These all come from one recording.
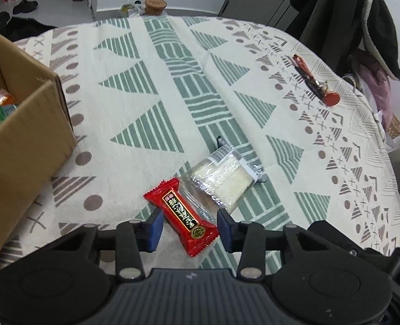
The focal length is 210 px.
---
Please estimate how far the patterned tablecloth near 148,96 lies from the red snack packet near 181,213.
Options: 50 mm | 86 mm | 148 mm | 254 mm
148 mm
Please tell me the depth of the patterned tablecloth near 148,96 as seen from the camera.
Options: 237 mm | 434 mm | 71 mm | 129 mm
237 mm
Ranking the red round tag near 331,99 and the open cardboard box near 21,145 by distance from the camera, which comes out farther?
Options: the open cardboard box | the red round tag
the red round tag
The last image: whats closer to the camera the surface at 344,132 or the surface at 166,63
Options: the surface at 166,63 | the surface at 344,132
the surface at 166,63
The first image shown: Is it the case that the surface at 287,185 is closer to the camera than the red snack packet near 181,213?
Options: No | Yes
No
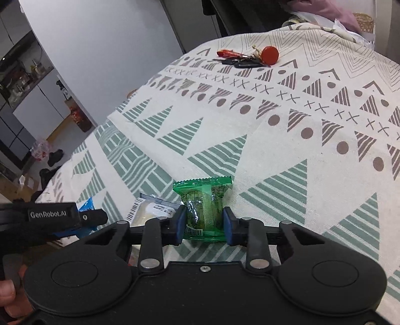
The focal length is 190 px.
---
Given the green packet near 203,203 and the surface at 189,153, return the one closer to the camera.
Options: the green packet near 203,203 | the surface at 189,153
the green packet near 203,203
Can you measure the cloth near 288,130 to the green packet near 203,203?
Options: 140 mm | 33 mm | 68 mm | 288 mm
140 mm
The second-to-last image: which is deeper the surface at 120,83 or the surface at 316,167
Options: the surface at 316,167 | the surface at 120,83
the surface at 316,167
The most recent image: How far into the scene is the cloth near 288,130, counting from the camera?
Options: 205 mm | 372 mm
205 mm
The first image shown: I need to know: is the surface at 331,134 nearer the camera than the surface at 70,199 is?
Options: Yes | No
No
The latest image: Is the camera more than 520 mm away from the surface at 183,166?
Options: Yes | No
No
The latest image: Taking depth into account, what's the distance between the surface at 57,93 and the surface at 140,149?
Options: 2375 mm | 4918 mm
2375 mm
